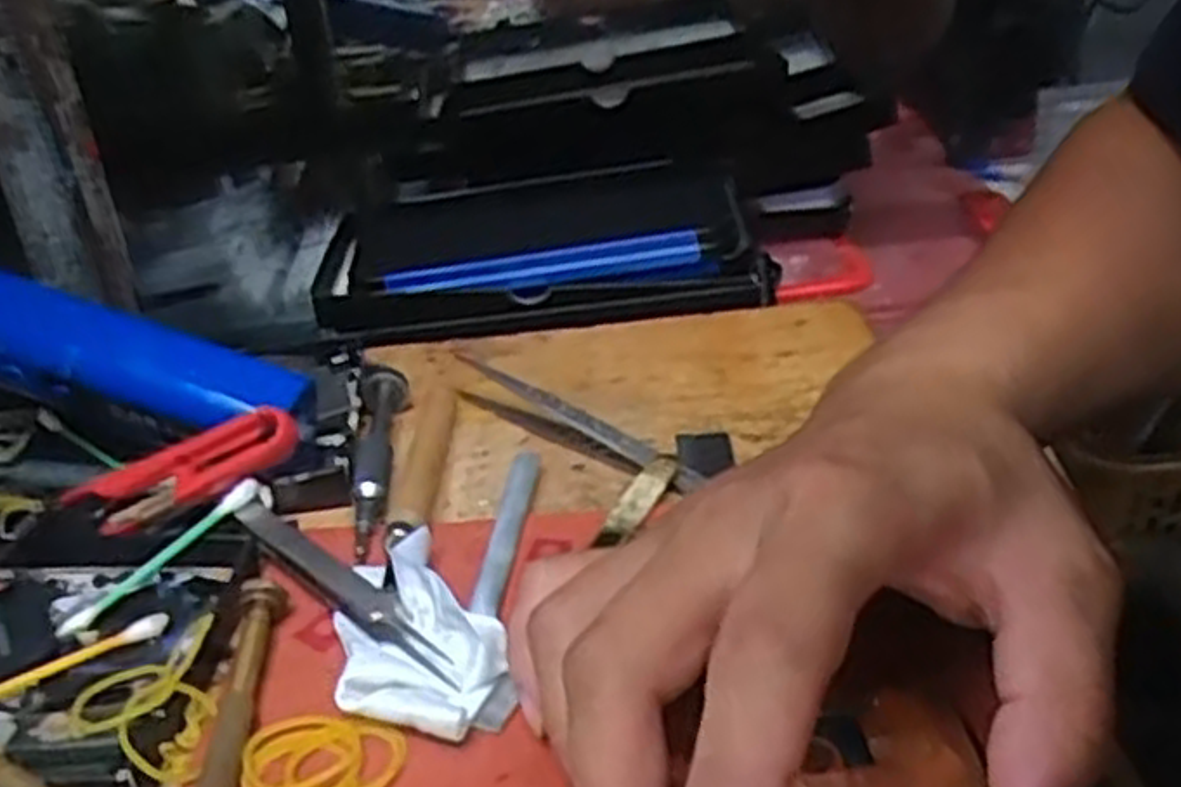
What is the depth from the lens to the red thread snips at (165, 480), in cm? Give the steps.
Edge pixels: (62, 506), (285, 411)
Actual size across the line of sight ≈ 7.6 cm
Apparent size = √((285 − 62)² + (506 − 411)²) = 242 px
Focal length ≈ 1150 px
Distance from the camera = focal length × actual size ÷ apparent size = 1150 × 7.6 ÷ 242 = 36.1 cm
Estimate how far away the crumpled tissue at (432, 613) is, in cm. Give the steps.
Edge pixels: (426, 526), (427, 735)
Actual size across the line of sight ≈ 5.5 cm
Apparent size = √((427 − 426)² + (735 − 526)²) = 209 px
Distance from the camera = focal length × actual size ÷ apparent size = 1150 × 5.5 ÷ 209 = 30.3 cm
